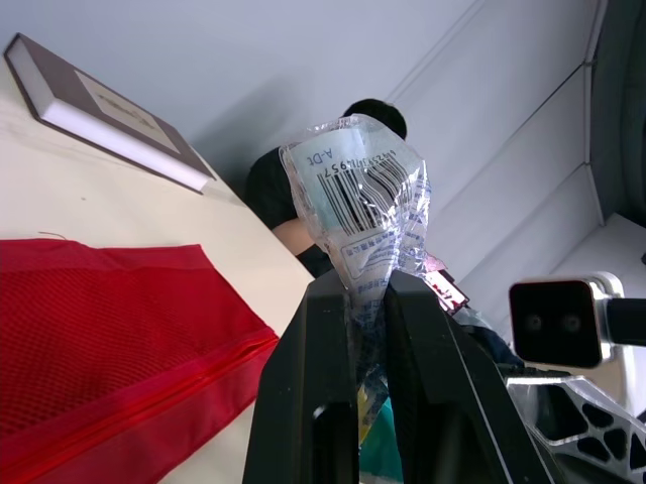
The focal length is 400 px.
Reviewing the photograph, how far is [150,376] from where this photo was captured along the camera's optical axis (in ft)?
0.814

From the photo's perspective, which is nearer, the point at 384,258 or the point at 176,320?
the point at 384,258

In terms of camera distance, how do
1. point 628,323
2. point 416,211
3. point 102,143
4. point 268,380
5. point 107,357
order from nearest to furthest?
point 268,380 → point 416,211 → point 628,323 → point 107,357 → point 102,143

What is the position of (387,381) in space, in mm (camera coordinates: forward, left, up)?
(84, -13, -29)

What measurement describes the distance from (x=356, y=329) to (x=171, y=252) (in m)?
0.388

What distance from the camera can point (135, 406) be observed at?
0.224 meters

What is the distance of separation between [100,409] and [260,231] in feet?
1.983

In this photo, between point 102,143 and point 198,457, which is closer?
point 198,457

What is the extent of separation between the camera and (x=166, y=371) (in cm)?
26.2

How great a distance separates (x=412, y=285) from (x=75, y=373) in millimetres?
214

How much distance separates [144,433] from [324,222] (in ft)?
0.655

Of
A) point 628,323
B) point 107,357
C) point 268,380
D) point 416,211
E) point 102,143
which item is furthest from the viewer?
point 102,143

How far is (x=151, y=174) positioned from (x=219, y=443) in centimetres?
45.3

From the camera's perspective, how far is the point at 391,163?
90mm

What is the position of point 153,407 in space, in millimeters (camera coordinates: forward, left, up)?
(232, 103, -96)

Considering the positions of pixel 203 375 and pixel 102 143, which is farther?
pixel 102 143

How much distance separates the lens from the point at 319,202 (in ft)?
0.274

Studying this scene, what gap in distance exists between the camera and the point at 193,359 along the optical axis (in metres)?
0.292

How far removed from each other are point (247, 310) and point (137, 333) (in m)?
0.169

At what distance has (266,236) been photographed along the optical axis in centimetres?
81.2

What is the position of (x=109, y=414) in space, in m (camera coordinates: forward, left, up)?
(0.208, 0.117, -0.090)

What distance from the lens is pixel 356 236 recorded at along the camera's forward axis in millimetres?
81

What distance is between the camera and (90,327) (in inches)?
9.71
